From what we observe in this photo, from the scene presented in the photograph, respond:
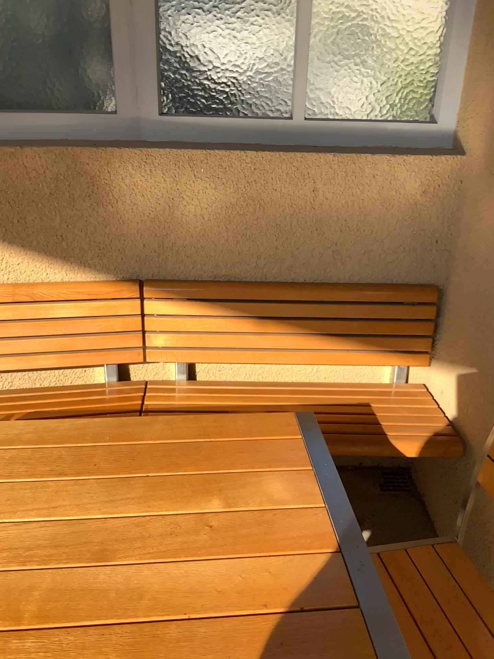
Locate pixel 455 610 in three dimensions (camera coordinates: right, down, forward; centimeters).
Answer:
(45, 62, 121)

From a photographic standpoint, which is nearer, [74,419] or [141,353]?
[74,419]

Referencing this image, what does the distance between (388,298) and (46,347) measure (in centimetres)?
124

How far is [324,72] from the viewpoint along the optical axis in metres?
1.90

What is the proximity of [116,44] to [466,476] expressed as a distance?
1805 mm

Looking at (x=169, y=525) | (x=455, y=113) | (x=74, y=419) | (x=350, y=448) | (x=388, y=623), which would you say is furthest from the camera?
(x=455, y=113)

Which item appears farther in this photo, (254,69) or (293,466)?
(254,69)

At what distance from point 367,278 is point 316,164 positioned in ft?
1.50

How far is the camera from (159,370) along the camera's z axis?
2.08m

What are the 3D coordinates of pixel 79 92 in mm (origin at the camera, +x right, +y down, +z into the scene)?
(-581, -810, 1899)

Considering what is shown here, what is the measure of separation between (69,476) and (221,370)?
1008mm

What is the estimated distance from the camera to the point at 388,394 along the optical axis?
2.05 metres

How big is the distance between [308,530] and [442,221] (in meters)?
1.33

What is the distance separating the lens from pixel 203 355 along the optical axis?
2.05 m

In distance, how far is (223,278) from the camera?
2.01 metres

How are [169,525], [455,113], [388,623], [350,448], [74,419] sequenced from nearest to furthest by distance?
[388,623] → [169,525] → [74,419] → [350,448] → [455,113]

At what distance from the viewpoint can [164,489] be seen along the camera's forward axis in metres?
1.10

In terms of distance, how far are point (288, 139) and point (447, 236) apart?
66 centimetres

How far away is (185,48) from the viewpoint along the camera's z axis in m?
1.88

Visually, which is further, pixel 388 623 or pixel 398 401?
pixel 398 401

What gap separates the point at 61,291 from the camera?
1.93m

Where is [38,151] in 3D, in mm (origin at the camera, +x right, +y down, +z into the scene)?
(-677, -568, 1780)

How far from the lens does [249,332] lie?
2.02m
